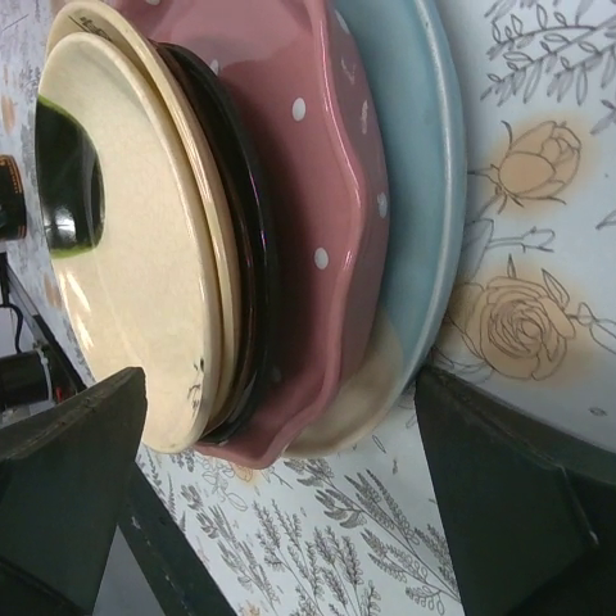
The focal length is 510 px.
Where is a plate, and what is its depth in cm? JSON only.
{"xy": [140, 294], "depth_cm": 20.5}
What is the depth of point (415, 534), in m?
0.168
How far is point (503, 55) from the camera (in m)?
0.116
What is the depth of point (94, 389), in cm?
12.0
